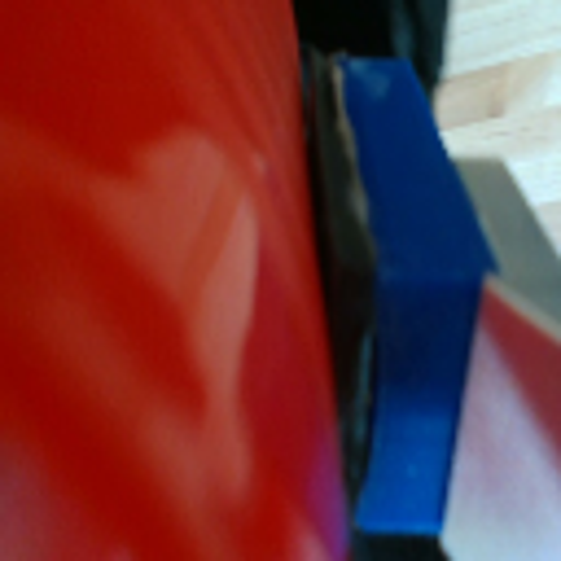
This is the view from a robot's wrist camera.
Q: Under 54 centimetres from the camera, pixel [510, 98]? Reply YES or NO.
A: YES
